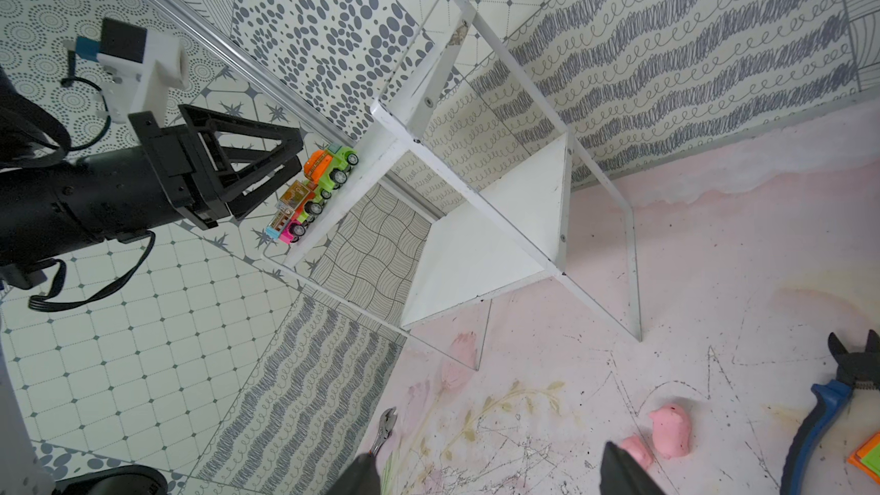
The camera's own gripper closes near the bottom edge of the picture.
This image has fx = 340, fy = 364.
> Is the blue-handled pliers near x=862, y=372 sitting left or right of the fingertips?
right
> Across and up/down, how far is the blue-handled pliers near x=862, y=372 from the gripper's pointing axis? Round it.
11 inches right, 3 inches down
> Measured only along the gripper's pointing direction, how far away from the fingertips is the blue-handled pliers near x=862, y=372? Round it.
approximately 5 inches
